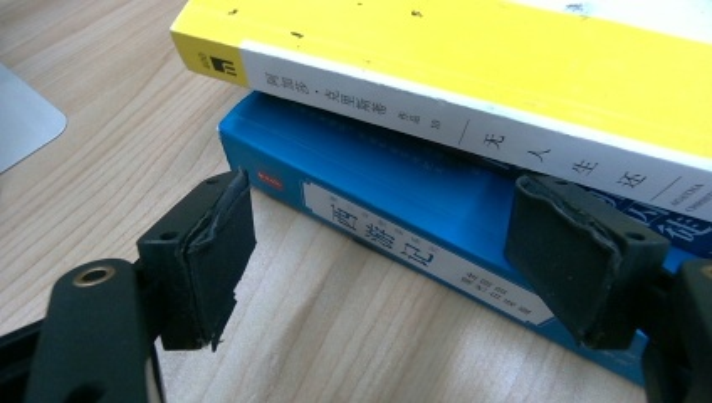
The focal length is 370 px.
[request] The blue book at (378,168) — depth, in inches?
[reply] 4.5 inches, roughly.
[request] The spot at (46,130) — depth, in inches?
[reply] 6.4 inches, roughly.
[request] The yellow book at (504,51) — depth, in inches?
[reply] 3.2 inches, roughly.
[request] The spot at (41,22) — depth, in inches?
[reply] 7.9 inches, roughly.
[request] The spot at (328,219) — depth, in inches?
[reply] 5.2 inches, roughly.
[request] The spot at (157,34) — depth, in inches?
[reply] 7.7 inches, roughly.
